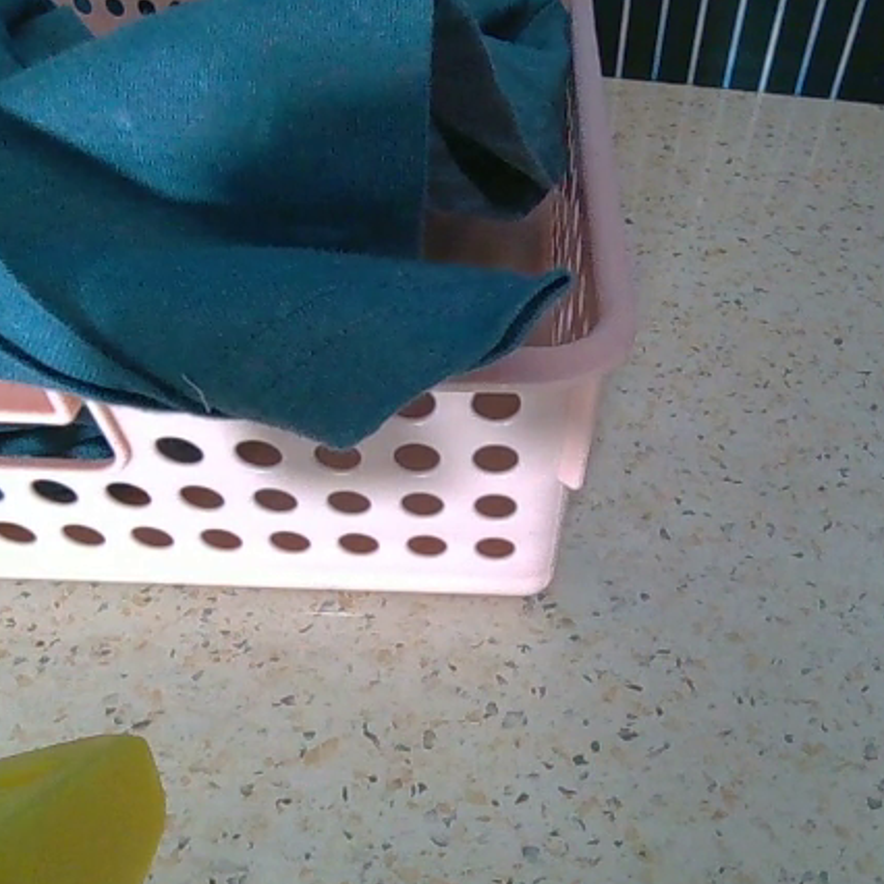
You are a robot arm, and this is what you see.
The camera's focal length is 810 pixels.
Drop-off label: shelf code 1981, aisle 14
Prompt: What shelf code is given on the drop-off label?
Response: Shelf code 1981.

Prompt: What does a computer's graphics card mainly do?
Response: It processes and produces the images shown on the screen.

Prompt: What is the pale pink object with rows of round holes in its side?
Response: It is a plastic basket.

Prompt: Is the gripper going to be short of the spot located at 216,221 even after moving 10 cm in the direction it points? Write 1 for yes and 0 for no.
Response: 0

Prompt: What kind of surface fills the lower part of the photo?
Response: It is a pale, speckled countertop that looks like stone or terrazzo.

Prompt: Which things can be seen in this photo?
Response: A teal cloth, a pale pink plastic basket with holes, a speckled countertop, dark tiles with light lines at the back, and part of a yellow object at the lower left edge.

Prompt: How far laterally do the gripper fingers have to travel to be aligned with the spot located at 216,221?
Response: 5.3 cm left to line up with the spot located at 216,221.

